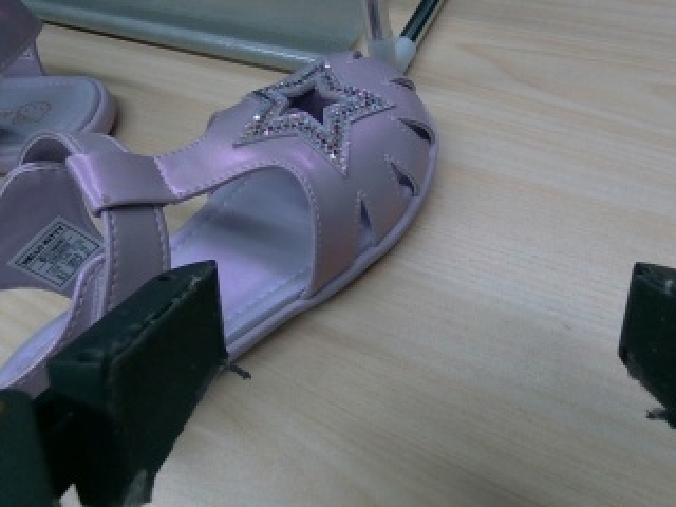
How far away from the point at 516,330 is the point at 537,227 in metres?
0.04

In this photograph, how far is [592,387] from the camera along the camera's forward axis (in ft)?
0.43

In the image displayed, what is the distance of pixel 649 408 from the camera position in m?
0.12

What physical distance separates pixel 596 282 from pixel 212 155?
0.13m

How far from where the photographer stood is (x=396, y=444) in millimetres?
135

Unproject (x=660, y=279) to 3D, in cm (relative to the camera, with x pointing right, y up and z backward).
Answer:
(5.8, -0.5, -7.8)

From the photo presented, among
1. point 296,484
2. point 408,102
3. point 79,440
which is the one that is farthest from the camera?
point 408,102

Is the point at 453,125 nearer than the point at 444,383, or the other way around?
the point at 444,383

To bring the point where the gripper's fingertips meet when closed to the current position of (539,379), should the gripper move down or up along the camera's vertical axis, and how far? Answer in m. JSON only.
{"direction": "down", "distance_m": 0.032}

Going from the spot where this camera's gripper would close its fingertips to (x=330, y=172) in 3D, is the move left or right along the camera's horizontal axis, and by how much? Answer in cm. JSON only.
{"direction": "left", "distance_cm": 2.1}

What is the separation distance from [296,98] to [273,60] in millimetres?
86

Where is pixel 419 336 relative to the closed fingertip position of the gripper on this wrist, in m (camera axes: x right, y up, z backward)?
(0.008, -0.021, -0.039)

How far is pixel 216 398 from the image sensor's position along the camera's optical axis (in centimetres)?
15.3

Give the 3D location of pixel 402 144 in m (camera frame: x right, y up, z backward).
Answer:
(0.022, 0.036, -0.151)

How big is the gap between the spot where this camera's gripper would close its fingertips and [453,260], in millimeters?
55

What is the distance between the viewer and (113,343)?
0.07 meters

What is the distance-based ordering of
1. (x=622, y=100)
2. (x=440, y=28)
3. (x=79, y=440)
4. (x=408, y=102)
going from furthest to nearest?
(x=440, y=28) > (x=622, y=100) > (x=408, y=102) > (x=79, y=440)

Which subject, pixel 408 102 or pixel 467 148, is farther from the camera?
pixel 467 148

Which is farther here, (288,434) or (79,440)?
(288,434)

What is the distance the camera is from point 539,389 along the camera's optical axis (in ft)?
0.44

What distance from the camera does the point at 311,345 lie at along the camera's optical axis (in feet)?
0.51

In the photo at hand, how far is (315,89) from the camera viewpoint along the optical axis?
0.500 ft

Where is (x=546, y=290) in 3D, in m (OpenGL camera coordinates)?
(0.070, -0.012, -0.149)

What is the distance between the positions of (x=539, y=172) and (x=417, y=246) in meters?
0.06

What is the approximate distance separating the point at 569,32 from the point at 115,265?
0.21 m

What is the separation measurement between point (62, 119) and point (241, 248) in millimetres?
130

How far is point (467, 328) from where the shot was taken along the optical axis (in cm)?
14.8
